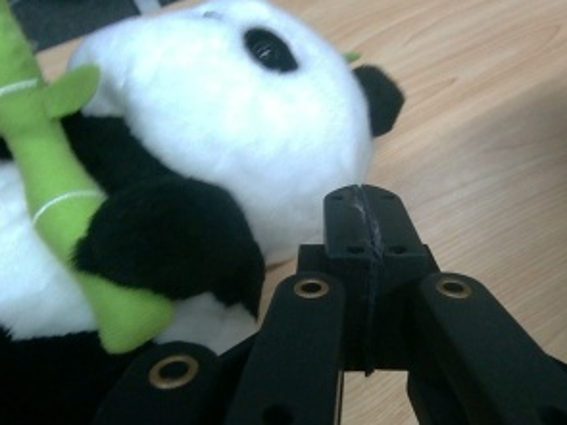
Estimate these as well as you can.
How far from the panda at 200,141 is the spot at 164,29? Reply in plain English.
The segment joining the spot at 164,29 and the panda at 200,141 has a length of 45 mm.
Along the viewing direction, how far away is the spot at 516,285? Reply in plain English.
The spot at 516,285 lies at roughly 196 mm from the camera.
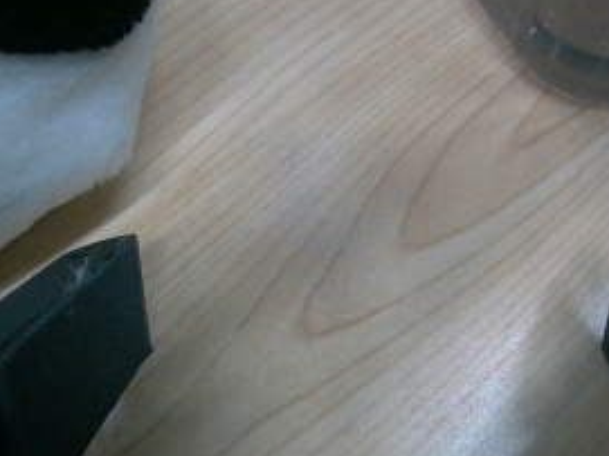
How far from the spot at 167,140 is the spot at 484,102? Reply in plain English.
The segment joining the spot at 484,102 and the spot at 167,140 has a length of 79 mm.
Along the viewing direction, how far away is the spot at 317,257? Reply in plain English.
The spot at 317,257 lies at roughly 104 mm from the camera.
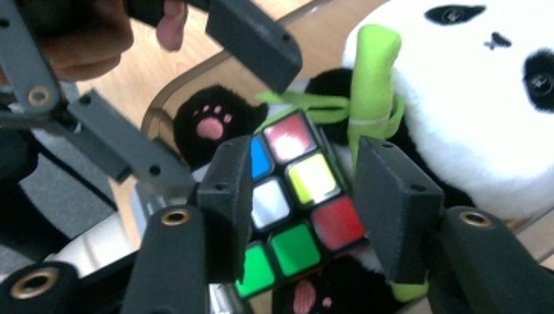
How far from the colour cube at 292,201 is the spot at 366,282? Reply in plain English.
The segment joining the spot at 366,282 and the colour cube at 292,201 has a length of 41 mm.
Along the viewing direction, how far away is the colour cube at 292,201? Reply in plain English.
The colour cube at 292,201 lies at roughly 132 mm from the camera.
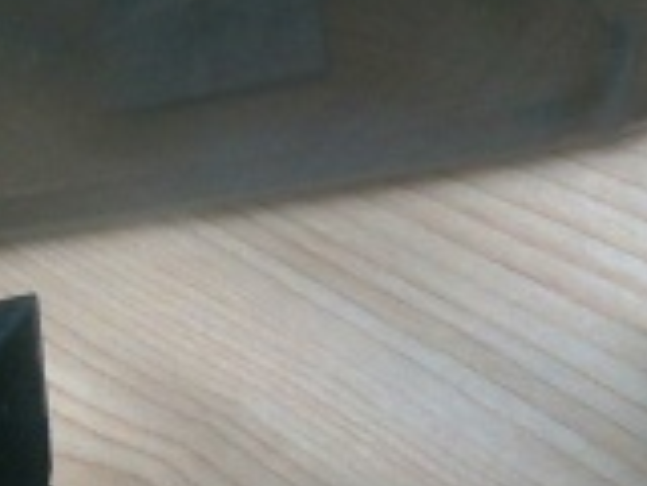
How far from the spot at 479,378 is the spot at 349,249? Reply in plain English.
The segment joining the spot at 349,249 and the spot at 479,378 has a length of 35 mm.
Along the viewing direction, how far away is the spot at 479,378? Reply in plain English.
The spot at 479,378 lies at roughly 137 mm from the camera.
